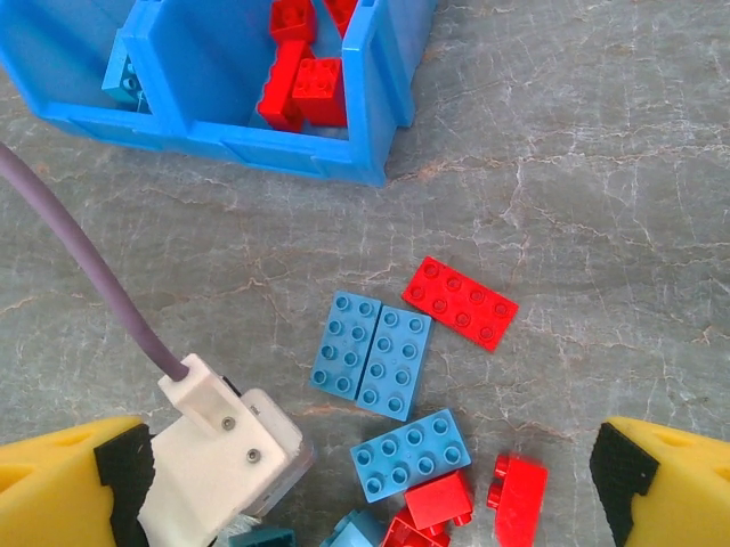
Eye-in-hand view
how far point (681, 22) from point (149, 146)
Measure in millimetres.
approx 395 millimetres

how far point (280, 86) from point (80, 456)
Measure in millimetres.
approx 306 millimetres

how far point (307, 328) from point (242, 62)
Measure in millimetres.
approx 214 millimetres

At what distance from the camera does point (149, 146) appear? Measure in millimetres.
Estimated at 354 millimetres.

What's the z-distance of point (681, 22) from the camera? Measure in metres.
It's 0.296 metres away.

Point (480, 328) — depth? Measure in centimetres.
Maybe 25.7 centimetres.

